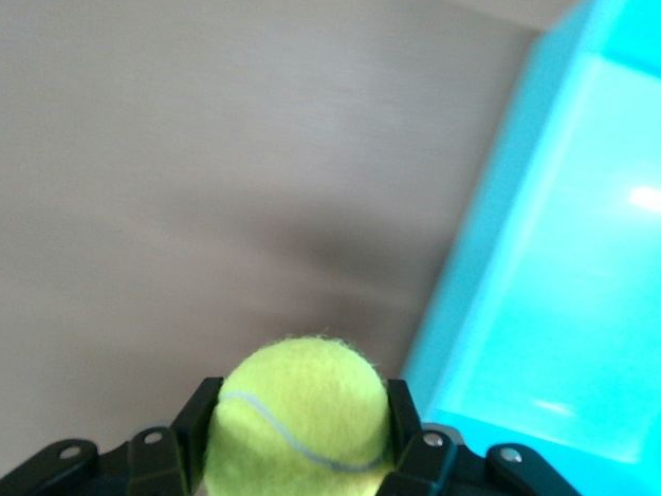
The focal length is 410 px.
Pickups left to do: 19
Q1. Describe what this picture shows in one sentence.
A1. A black gripper holds a yellow-green tennis ball above a plain greyish-brown surface, with a bright blue container-like object on the right.

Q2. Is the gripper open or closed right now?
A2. Closed on a ball

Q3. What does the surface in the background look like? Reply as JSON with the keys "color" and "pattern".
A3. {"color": "greyish brown", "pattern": "plain, with a blurry shadow"}

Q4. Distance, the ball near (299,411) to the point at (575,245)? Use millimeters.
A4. 282

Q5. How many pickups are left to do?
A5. 19 pickups

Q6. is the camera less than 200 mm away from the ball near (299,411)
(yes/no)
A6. yes

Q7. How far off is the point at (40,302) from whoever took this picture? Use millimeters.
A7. 334

